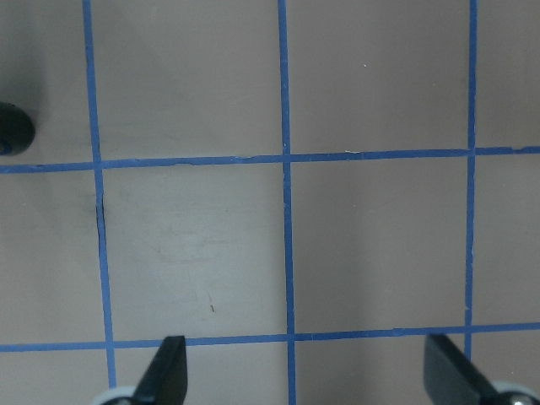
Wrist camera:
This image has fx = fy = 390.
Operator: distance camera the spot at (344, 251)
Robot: 0.514 meters
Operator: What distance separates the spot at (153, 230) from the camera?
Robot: 0.505 meters
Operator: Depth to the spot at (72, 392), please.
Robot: 0.522 meters
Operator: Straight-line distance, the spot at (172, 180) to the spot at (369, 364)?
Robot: 0.361 meters
